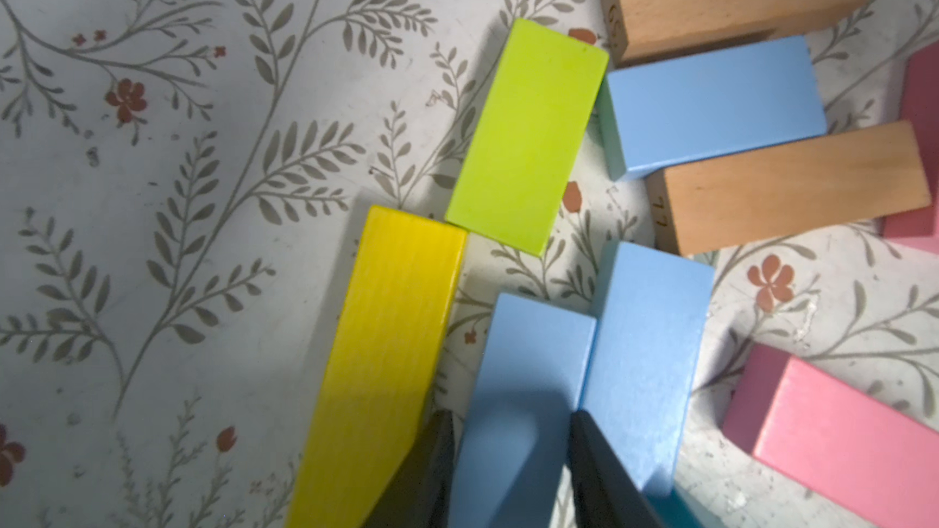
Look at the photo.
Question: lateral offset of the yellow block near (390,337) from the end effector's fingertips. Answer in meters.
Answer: From here, 0.033 meters left.

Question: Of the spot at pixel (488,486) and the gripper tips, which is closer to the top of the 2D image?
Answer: The gripper tips are closer to the top edge than the spot at pixel (488,486).

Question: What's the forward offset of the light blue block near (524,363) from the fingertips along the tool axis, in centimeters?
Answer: About 1.1 centimeters.

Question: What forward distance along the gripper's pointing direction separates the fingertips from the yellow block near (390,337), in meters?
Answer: That'd be 0.015 meters.

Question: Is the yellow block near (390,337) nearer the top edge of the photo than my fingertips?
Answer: Yes.

